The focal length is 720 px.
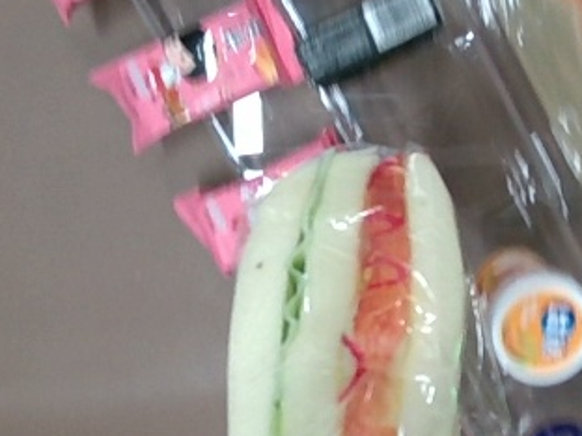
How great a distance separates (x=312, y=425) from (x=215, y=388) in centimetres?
43.5

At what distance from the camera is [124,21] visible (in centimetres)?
52.0

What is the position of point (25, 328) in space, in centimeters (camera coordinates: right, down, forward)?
(-19.9, 8.5, 56.7)

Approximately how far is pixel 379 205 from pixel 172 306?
0.402 metres

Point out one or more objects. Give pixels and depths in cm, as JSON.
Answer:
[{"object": "sandwich", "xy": [351, 397], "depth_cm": 13.9}]

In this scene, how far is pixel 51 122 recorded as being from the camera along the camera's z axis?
53.8 centimetres

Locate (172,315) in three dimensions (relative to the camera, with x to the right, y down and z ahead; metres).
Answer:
(-0.088, 0.074, 0.552)

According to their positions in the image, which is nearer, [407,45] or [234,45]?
[407,45]

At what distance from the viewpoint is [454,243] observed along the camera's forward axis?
0.540ft

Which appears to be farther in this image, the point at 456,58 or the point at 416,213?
the point at 456,58

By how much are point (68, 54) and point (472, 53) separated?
278 millimetres

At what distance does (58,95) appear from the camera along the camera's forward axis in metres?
0.534

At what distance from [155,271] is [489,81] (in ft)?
0.909

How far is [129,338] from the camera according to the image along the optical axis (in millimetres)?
558

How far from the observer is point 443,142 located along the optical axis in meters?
0.503

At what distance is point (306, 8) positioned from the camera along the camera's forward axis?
17.91 inches

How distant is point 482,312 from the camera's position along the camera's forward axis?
15.86 inches

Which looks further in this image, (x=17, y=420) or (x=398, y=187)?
(x=17, y=420)
